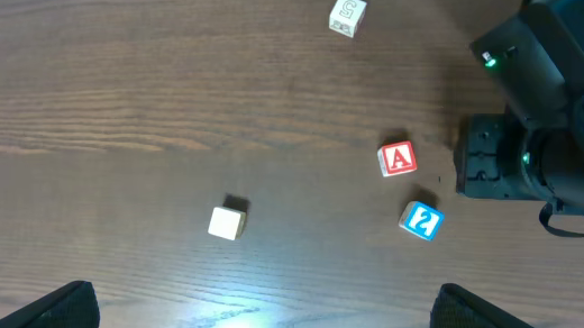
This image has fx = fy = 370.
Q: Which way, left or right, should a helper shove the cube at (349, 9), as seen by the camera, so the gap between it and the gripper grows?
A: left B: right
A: B: right
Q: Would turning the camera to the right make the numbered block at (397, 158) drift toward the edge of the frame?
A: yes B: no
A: B: no
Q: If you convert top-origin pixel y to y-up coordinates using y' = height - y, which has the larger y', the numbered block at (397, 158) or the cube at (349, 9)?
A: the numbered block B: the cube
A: B: the cube
